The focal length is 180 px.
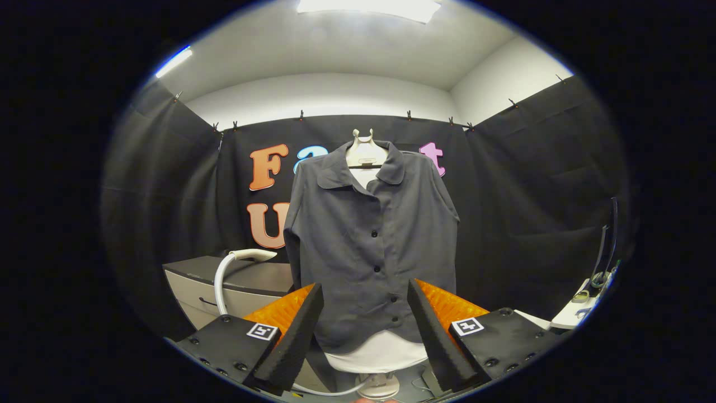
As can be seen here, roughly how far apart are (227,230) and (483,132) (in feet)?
6.80

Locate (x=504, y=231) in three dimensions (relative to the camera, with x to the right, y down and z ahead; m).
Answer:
(0.923, 0.168, 0.920)

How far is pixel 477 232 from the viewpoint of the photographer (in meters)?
1.07

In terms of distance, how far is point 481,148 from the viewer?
1099 mm

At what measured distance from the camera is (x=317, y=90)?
1488mm

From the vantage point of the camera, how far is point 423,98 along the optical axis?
1.76 m

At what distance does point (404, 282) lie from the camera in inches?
16.24

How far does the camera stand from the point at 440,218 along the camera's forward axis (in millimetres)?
447

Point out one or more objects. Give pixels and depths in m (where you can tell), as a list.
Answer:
- grey cabinet (235, 285): 0.372 m
- pale mannequin form (380, 352)
- dark grey shirt (372, 234): 0.440 m

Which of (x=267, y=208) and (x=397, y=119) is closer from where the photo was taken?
(x=267, y=208)

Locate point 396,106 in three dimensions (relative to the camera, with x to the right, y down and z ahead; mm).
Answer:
(359, -1266, 1654)

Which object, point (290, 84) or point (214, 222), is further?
point (290, 84)

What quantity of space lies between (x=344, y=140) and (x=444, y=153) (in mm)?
713

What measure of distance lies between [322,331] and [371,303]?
158mm

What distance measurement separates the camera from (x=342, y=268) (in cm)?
41.9

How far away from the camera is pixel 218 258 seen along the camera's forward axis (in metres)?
0.63

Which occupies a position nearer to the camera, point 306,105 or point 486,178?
point 486,178

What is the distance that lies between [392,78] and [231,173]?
220.8cm
